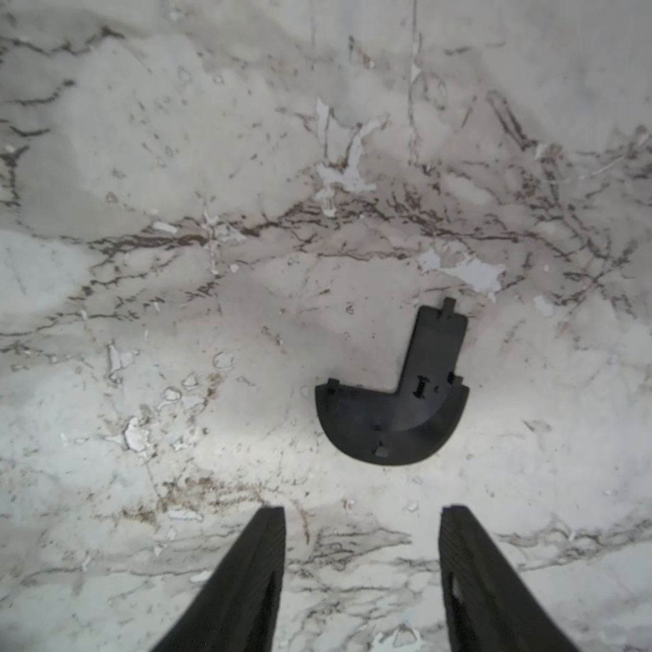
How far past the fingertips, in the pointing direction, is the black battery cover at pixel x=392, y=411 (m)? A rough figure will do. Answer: That'd be 0.04 meters.
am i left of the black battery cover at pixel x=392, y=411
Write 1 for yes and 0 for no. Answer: 1
